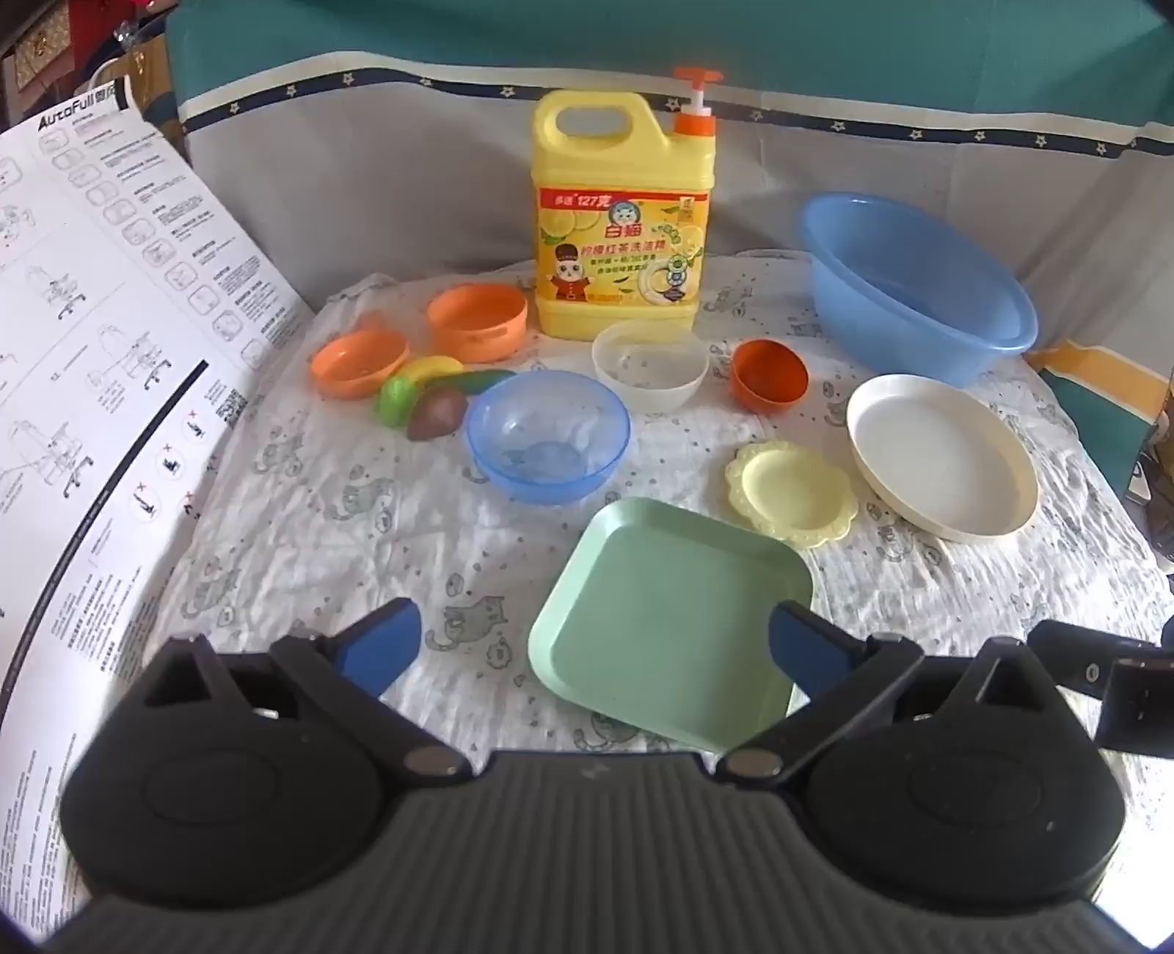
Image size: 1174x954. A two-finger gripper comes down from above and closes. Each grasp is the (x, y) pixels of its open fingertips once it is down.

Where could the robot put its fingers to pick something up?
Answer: [[715, 379], [814, 407]]

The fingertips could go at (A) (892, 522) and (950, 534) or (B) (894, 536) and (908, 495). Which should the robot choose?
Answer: B

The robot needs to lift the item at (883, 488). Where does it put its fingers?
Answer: [[915, 552], [927, 506]]

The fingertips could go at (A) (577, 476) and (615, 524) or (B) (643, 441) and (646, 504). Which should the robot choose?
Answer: A

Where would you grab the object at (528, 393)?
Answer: [[459, 457], [522, 452]]

